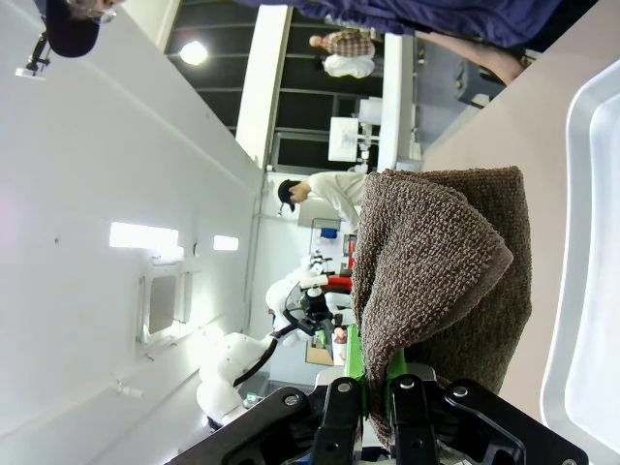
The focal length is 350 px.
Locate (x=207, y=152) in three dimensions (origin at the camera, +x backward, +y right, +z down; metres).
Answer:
(-3.759, -1.080, -1.010)

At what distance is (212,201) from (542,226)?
3995mm

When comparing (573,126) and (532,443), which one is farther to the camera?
(573,126)

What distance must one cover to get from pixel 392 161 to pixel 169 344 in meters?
2.664

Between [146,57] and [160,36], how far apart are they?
361.8 centimetres

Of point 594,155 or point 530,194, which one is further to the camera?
point 530,194

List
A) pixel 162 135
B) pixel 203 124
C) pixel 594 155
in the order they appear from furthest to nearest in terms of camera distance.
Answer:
1. pixel 203 124
2. pixel 162 135
3. pixel 594 155

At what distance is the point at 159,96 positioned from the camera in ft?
8.387

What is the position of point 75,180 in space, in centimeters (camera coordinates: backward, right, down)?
(-174.8, -134.3, -36.6)

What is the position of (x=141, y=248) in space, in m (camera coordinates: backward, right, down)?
(-2.598, -1.286, 0.042)

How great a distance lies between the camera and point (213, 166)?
157.41 inches

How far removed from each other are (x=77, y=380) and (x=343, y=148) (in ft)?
14.211

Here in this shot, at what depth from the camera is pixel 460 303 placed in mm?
101

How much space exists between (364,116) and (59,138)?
3.804 meters

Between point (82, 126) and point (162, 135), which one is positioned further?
point (162, 135)

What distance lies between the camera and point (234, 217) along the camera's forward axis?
495.8 cm

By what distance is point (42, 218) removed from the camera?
59.27 inches

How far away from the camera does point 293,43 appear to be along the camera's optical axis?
6353mm

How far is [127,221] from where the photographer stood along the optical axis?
2.369m

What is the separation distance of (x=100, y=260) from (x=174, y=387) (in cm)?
180.9

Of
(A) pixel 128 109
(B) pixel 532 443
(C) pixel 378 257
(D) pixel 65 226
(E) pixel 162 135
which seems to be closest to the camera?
(B) pixel 532 443

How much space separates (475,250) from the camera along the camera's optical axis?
0.329 feet

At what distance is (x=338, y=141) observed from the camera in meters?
4.943
